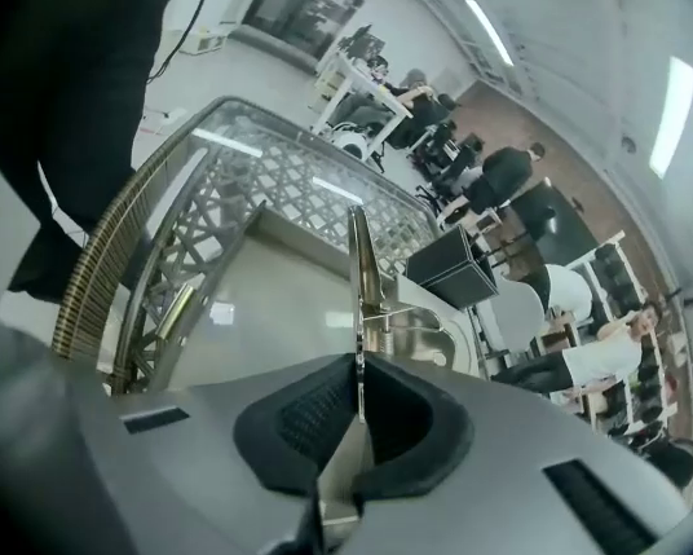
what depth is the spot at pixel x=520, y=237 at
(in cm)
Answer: It's about 219.3 cm away.
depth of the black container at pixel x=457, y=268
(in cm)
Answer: Depth: 23.3 cm.
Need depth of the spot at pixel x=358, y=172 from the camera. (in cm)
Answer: 41.0 cm.
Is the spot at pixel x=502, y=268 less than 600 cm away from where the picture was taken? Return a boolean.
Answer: true
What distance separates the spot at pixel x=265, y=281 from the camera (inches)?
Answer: 7.5 in or so.
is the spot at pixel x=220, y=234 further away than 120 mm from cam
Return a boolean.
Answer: true
